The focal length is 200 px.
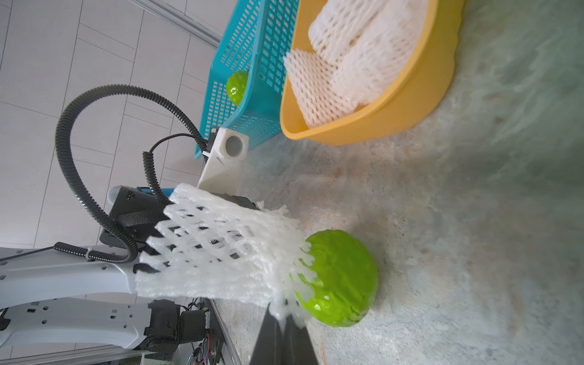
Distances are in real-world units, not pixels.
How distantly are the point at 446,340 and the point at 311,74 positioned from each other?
25.2 centimetres

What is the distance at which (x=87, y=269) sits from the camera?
11.04 inches

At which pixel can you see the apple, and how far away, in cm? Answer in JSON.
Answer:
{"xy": [342, 277], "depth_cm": 15.1}

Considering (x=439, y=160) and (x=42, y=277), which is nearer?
(x=439, y=160)

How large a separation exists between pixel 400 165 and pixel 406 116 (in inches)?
1.67

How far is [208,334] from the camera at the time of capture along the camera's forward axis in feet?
1.569

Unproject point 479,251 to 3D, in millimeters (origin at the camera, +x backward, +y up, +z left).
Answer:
(-133, -35, -128)

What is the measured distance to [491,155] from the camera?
0.445 feet

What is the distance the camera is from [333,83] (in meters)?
0.216

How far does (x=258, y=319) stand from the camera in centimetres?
33.9

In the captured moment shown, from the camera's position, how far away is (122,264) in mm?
293

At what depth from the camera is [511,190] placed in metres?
0.126

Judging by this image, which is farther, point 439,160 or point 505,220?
point 439,160

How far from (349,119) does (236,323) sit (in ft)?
1.334

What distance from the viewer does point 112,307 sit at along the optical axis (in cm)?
39.7

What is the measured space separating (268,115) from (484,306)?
0.935ft

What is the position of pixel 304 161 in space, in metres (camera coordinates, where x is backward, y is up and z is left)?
(-0.308, 0.045, -0.033)

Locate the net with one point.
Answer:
(217,253)
